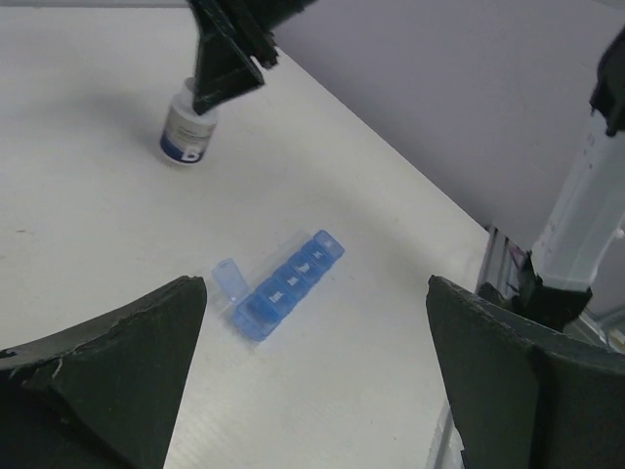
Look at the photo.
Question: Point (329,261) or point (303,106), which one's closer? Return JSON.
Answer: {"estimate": "point (329,261)"}

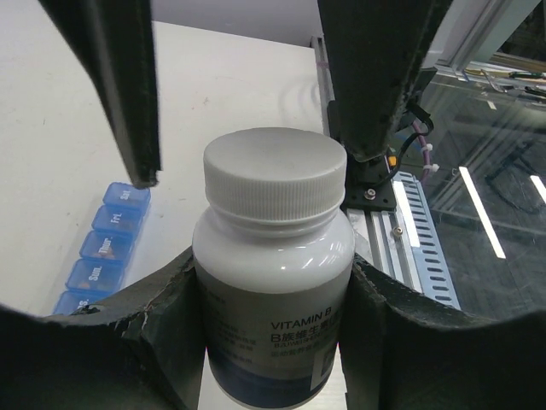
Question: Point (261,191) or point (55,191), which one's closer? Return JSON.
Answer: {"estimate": "point (261,191)"}

